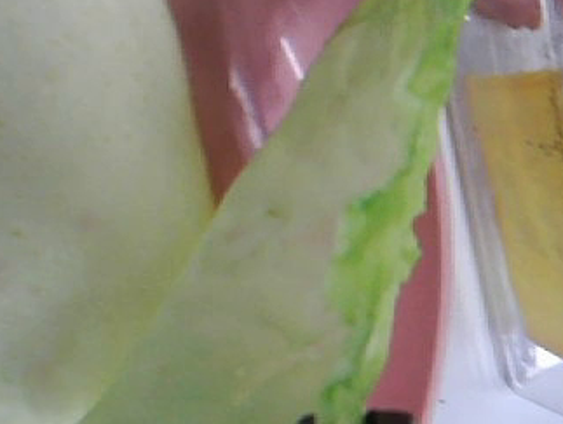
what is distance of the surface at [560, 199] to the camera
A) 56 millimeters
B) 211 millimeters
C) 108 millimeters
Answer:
B
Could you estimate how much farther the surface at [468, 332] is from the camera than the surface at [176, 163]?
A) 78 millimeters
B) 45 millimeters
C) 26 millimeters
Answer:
A
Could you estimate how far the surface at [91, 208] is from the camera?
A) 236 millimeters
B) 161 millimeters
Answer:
B
